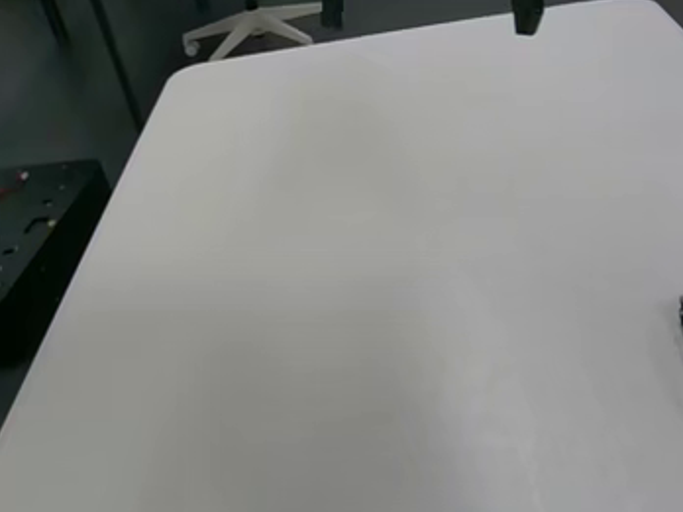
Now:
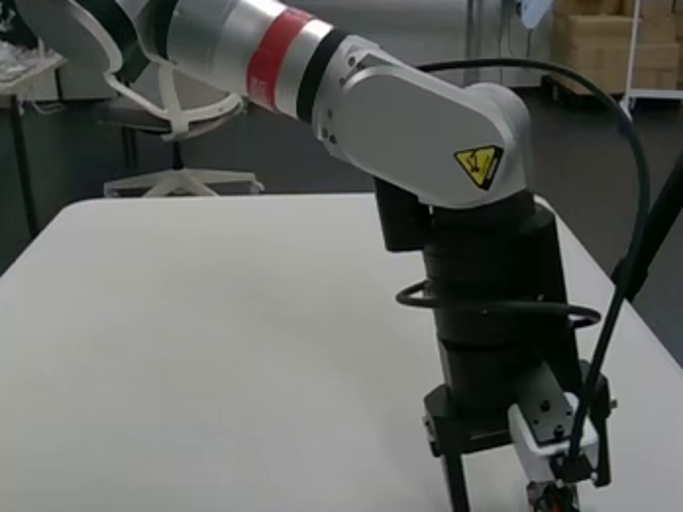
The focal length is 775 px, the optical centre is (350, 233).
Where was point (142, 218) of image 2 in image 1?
[246, 78]
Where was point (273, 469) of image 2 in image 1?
[430, 315]
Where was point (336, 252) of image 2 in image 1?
[446, 88]
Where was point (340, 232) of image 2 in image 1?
[446, 66]
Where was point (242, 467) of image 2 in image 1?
[400, 316]
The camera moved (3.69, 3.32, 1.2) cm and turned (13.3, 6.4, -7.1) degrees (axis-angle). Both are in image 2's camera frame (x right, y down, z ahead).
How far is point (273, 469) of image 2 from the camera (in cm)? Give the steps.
Same point in image 1: (430, 315)
Lens distortion: small
With the camera's turn undone = (430, 315) rotated by (-13.3, -6.4, 7.1) degrees = (322, 508)
Parallax in x = 322 - 273 = 49 px
Pixels from centre = 322 - 350 = -28 px
Depth = (focal length * move right - pixels from centre * move ahead) / parallax = (775 * 3.69 - (-28) * 1.2) / 49 = (2859.75 - (-33.6)) / 49 = 2893.35 / 49 = 59.0 cm
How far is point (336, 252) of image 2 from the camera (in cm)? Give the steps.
Same point in image 1: (446, 88)
Lens distortion: small
With the camera's turn undone = (446, 88) rotated by (-13.3, -6.4, 7.1) degrees = (364, 277)
Parallax in x = 364 - 336 = 28 px
Pixels from centre = 364 - 350 = 14 px
Depth = (focal length * move right - pixels from centre * move ahead) / parallax = (775 * 3.69 - 14 * 1.2) / 28 = (2859.75 - 16.8) / 28 = 2842.95 / 28 = 101.5 cm
